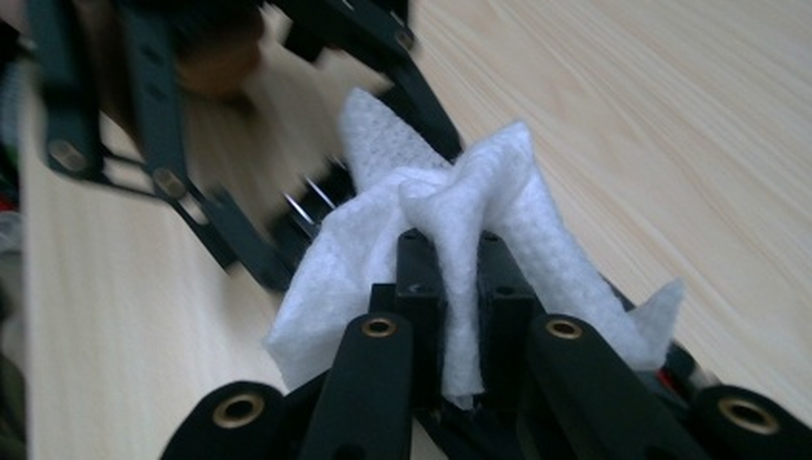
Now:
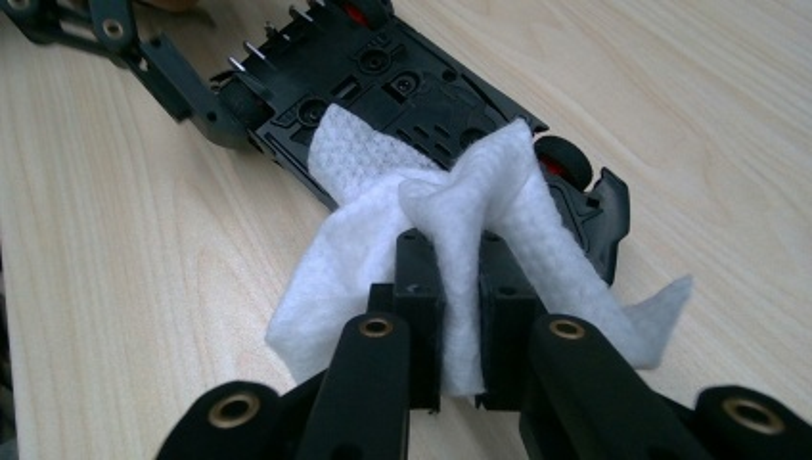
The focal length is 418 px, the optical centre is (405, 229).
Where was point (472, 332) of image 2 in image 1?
moved
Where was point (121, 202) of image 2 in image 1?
[167, 303]
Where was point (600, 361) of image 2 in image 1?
on the gripper
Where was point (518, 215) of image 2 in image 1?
moved
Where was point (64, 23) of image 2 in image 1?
moved
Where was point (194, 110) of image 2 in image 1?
moved
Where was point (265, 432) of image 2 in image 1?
on the gripper
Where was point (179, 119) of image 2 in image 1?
moved
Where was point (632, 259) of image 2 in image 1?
hidden
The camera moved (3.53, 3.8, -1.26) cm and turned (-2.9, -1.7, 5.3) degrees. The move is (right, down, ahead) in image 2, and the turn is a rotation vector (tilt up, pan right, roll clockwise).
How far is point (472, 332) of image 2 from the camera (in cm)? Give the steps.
Same point in image 1: it moved, so can't triangulate
Depth ≈ 7.8 cm
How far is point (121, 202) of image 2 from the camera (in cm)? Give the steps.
Same point in image 1: (167, 303)
Lens distortion: small
With the camera's turn undone = (167, 303) rotated by (2.9, 1.7, -5.3) degrees = (192, 301)
Parallax in y = 301 − 202 = 99 px
Pixels from centre = 301 − 229 = 72 px
Depth = (focal length × move down − pixels from centre × move ahead) / parallax = (418 × 3.8 − 72 × (-1.26)) / 99 = (1588.4 − (-90.72)) / 99 = 1679.12 / 99 = 17.0 cm
